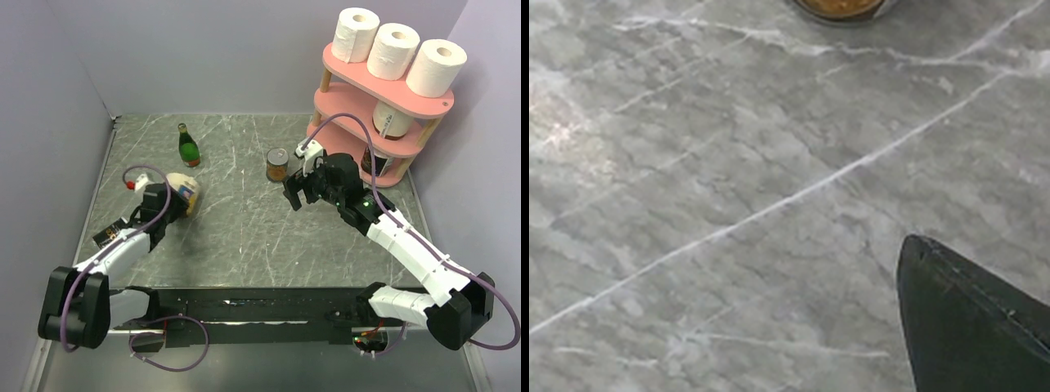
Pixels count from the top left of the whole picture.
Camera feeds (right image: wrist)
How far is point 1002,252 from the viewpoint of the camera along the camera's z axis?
39.6cm

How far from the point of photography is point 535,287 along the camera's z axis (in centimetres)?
35.4

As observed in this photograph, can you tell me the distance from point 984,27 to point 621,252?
0.699ft

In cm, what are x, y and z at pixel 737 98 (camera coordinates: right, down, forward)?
(-2.6, -4.7, 38.3)

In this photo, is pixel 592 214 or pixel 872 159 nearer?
pixel 592 214

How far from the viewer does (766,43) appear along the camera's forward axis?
1.280ft

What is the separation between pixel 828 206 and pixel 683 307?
83mm

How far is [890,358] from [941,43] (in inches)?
6.14

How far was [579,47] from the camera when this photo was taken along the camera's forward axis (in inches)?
14.67

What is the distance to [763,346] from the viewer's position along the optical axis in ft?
1.209

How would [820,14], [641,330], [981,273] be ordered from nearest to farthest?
1. [981,273]
2. [641,330]
3. [820,14]

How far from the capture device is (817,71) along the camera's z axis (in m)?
0.392

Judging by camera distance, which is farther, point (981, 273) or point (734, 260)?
point (734, 260)

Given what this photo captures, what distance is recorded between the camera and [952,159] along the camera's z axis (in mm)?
398

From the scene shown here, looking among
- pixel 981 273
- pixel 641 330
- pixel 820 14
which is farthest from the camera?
pixel 820 14

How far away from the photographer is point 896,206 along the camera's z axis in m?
0.390

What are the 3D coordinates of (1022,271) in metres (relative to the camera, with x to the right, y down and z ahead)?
(0.110, 0.035, 0.396)

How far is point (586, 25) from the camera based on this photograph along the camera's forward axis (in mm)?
375

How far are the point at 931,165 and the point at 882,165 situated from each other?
0.024 metres

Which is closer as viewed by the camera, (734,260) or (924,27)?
(734,260)

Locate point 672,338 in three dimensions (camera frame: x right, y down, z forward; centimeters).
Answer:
(-5.4, 6.4, 36.2)

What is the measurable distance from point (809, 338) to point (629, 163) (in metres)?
0.116

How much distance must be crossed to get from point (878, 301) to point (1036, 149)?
111mm
